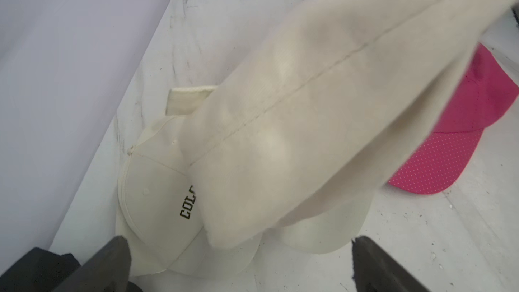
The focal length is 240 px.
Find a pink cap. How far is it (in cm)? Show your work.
Pixel: (487, 91)
Edges: (417, 193), (500, 67)
Size in the image = √((500 − 417)² + (193 − 67)²) = 151 px
True size ≈ 17.7 cm
Depth = focal length × true size / size in the image = 240 × 17.7 / 151 = 28.1 cm
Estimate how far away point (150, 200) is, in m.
0.299
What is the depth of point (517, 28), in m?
0.352
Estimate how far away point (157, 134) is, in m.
0.342
